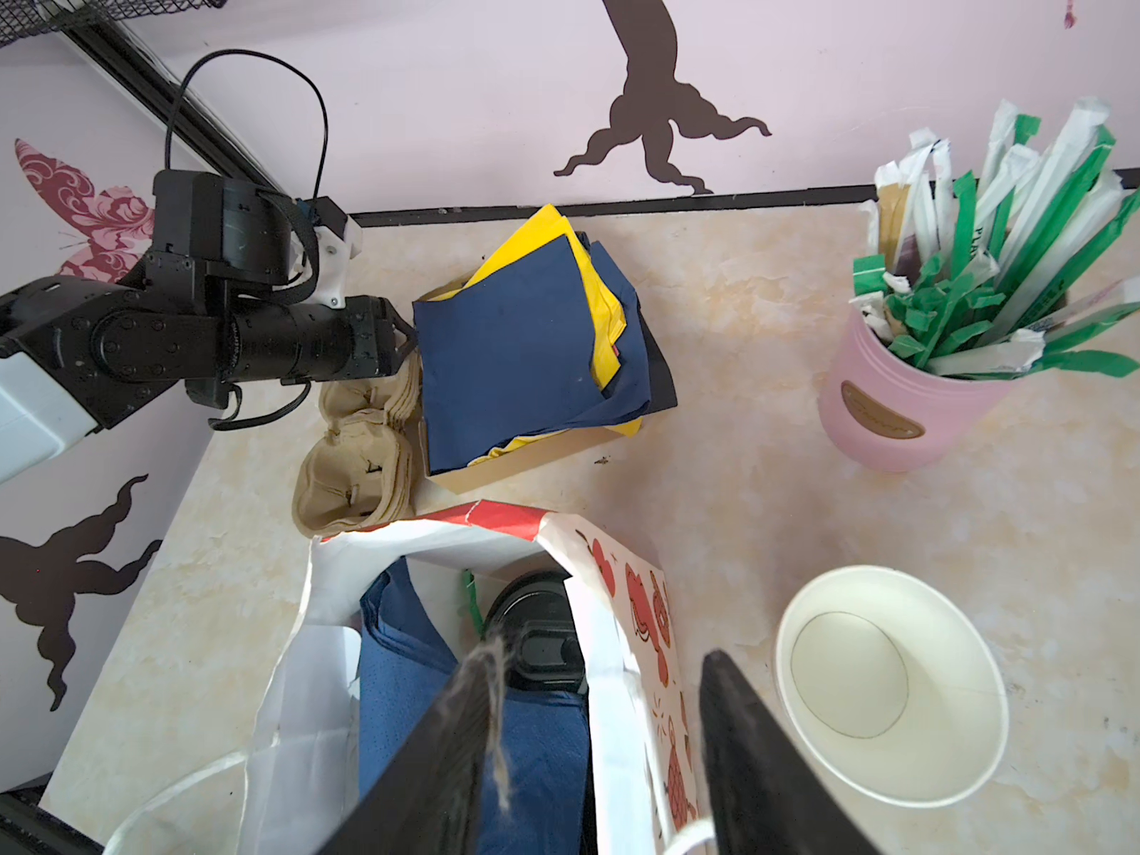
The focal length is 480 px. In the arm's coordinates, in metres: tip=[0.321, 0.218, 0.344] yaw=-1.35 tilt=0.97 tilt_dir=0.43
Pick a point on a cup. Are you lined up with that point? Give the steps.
Cup: pixel (888, 675)
Going straight down, the gripper lands at: (650, 674)
Offset right in the picture ≈ 0.108 m
Offset up in the picture ≈ -0.001 m
Picture right, in the arm's axes = (cos(yaw), sin(yaw)) = (cos(-1.35), sin(-1.35)) = (0.219, -0.976)
Picture up, in the arm's axes = (-sin(yaw), cos(yaw)) = (0.976, 0.219)
Move = offset right × picture right + offset up × picture up = 0.108 × (0.219, -0.976) + (-0.001) × (0.976, 0.219) = (0.023, -0.106) m
New position = tip + move = (0.321, 0.218) + (0.023, -0.106) = (0.344, 0.112) m
Distance to move = √(0.023² + (-0.106)²) = 0.108 m
Lined up (within 0.02 m)? 0.108 ≥ 0.02, so no
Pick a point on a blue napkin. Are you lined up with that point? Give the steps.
Blue napkin: pixel (408, 663)
Going straight down, the gripper lands at: (650, 674)
Offset right in the picture ≈ -0.114 m
Offset up in the picture ≈ 0.004 m
Picture right, in the arm's axes = (cos(yaw), sin(yaw)) = (cos(-1.35), sin(-1.35)) = (0.219, -0.976)
Picture up, in the arm's axes = (-sin(yaw), cos(yaw)) = (0.976, 0.219)
Move = offset right × picture right + offset up × picture up = -0.114 × (0.219, -0.976) + 0.004 × (0.976, 0.219) = (-0.021, 0.112) m
New position = tip + move = (0.321, 0.218) + (-0.021, 0.112) = (0.300, 0.330) m
Distance to move = √((-0.021)² + 0.112²) = 0.114 m
Lined up (within 0.02 m)? 0.114 ≥ 0.02, so no
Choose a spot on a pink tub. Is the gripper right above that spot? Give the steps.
Pink tub: pixel (898, 414)
Going straight down, the gripper lands at: (650, 674)
Offset right in the picture ≈ 0.146 m
Offset up in the picture ≈ 0.140 m
Picture right, in the arm's axes = (cos(yaw), sin(yaw)) = (cos(-1.35), sin(-1.35)) = (0.219, -0.976)
Picture up, in the arm's axes = (-sin(yaw), cos(yaw)) = (0.976, 0.219)
Move = offset right × picture right + offset up × picture up = 0.146 × (0.219, -0.976) + 0.140 × (0.976, 0.219) = (0.169, -0.112) m
New position = tip + move = (0.321, 0.218) + (0.169, -0.112) = (0.490, 0.106) m
Distance to move = √(0.169² + (-0.112)²) = 0.203 m
Lined up (within 0.02 m)? 0.203 ≥ 0.02, so no
